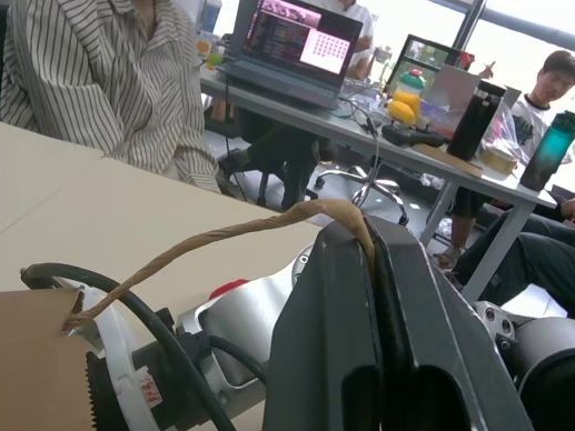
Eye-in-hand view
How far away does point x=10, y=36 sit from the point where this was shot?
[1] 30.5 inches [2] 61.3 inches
1
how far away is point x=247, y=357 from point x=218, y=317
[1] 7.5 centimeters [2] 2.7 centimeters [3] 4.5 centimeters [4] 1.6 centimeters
2
